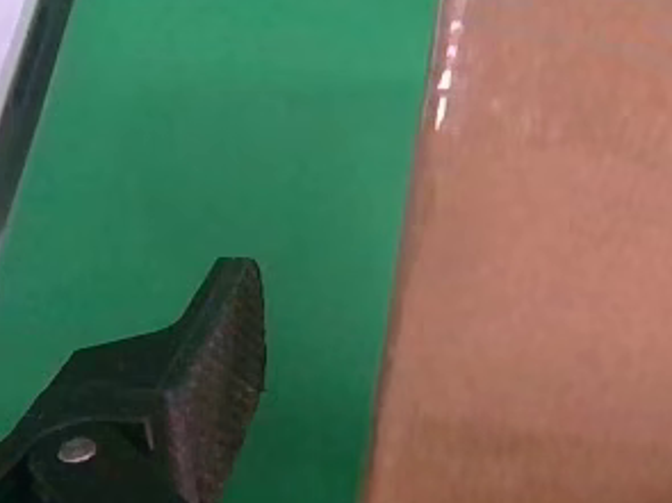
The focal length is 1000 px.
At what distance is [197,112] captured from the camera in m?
0.422

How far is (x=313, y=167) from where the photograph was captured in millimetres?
409

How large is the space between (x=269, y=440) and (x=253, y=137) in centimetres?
12.1

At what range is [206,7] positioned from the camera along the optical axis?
0.428m

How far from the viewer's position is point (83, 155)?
16.87 inches

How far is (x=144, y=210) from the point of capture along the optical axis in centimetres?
41.9

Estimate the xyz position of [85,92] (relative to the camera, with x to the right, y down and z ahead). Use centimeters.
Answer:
(-10.0, -6.6, 43.3)

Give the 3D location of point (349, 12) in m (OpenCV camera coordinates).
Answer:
(0.007, -0.099, 0.416)

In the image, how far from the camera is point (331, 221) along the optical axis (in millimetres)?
405

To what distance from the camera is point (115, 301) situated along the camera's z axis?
41.5cm

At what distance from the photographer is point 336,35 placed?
1.364 feet

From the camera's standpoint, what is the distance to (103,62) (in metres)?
0.433

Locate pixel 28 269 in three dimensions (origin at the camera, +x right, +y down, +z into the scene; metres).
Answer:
(-0.120, 0.007, 0.425)
